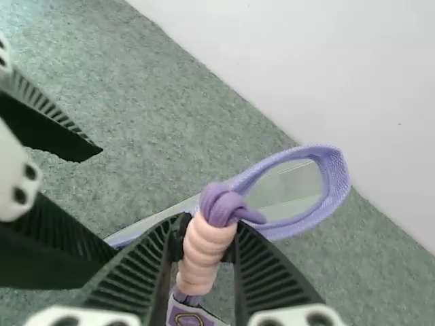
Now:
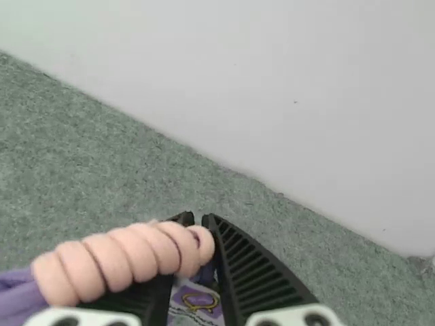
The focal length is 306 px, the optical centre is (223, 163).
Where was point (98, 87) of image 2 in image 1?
[248, 89]
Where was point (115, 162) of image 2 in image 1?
[252, 142]
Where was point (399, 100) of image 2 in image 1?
out of view
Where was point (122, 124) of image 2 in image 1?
[257, 118]
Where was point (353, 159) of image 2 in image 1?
out of view
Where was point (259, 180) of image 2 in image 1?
[351, 185]
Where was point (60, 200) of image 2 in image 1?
[218, 155]
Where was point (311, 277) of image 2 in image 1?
[384, 268]
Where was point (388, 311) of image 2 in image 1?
out of view
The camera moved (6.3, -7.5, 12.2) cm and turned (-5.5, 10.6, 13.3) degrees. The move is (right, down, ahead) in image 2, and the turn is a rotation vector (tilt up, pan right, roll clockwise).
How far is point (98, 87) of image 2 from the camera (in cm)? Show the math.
Match in image 1: (248, 89)
Lens distortion: small
With the camera's turn undone = (248, 89) rotated by (5.5, -10.6, -13.3) degrees = (170, 59)
Disparity in x = 170 − 98 = 72 px
Pixels from centre = 170 − 223 = -53 px
Depth = (focal length × move right − pixels from centre × move ahead) / disparity = (306 × 6.3 − (-53) × 12.2) / 72 = (1927.8 − (-646.6)) / 72 = 2574.4 / 72 = 35.8 cm
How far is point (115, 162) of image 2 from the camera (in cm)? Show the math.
Match in image 1: (252, 142)
Lens distortion: small
With the camera's turn undone = (252, 142) rotated by (5.5, -10.6, -13.3) degrees = (187, 113)
Disparity in x = 187 − 115 = 72 px
Pixels from centre = 187 − 223 = -36 px
Depth = (focal length × move right − pixels from centre × move ahead) / disparity = (306 × 6.3 − (-36) × 12.2) / 72 = (1927.8 − (-439.2)) / 72 = 2367 / 72 = 32.9 cm
